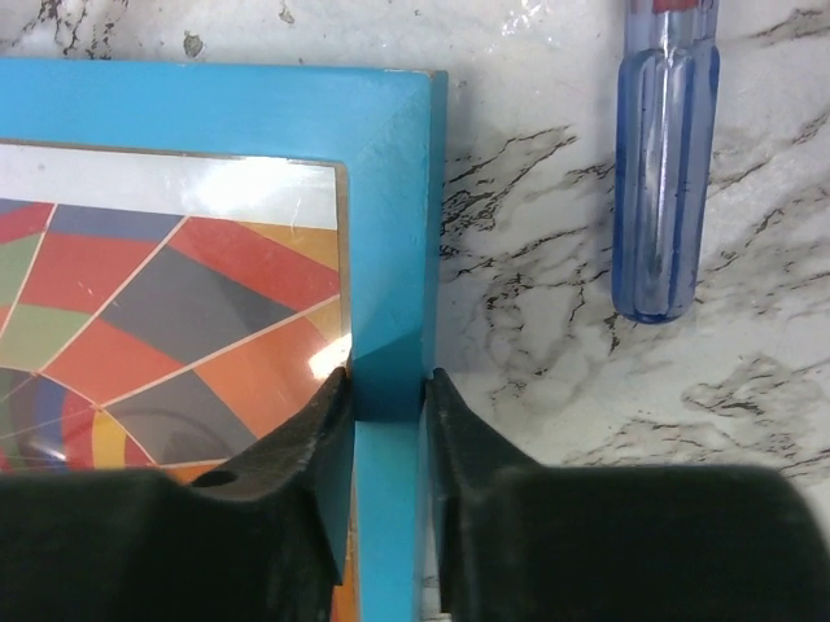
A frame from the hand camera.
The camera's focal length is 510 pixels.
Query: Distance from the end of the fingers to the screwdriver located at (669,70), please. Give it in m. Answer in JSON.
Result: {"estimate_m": 0.101}
